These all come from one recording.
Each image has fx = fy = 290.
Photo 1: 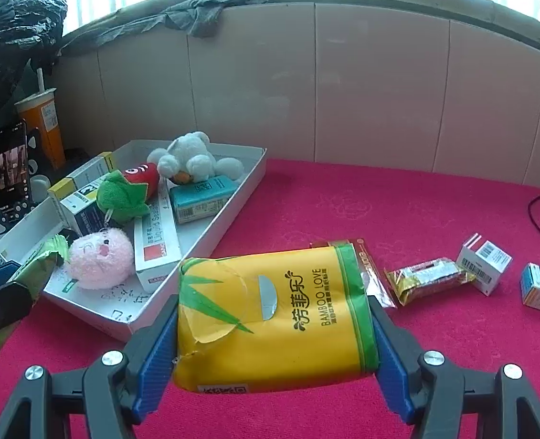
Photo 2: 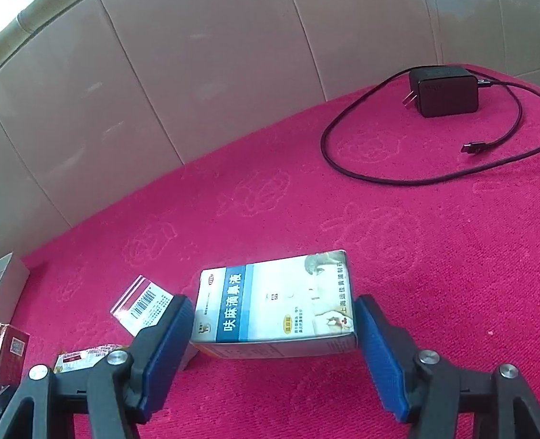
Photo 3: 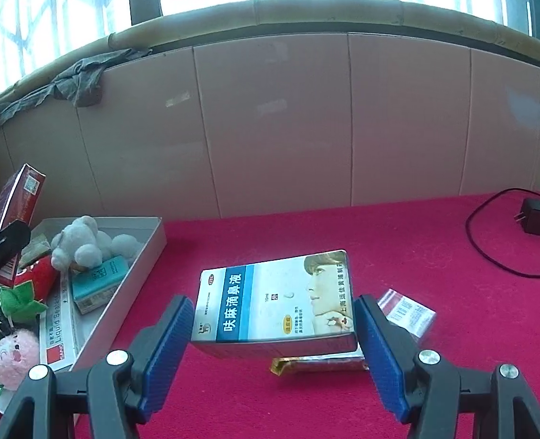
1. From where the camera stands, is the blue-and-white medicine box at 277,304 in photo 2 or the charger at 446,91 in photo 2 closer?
The blue-and-white medicine box
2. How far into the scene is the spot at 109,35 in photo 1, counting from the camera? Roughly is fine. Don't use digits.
Thirty-eight centimetres
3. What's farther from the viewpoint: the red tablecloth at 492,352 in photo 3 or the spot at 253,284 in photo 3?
The red tablecloth at 492,352 in photo 3
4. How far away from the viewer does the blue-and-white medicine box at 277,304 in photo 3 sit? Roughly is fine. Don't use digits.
Eleven centimetres
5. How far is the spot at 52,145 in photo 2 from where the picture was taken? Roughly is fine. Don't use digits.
Twenty-nine centimetres
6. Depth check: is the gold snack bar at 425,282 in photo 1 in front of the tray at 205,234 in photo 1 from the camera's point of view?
Yes
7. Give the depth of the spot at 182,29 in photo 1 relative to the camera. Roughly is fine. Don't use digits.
Thirty-seven centimetres
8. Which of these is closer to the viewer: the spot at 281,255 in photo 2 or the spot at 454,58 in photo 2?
The spot at 281,255 in photo 2
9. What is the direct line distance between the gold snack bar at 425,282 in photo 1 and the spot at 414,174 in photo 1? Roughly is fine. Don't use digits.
Twenty-six centimetres
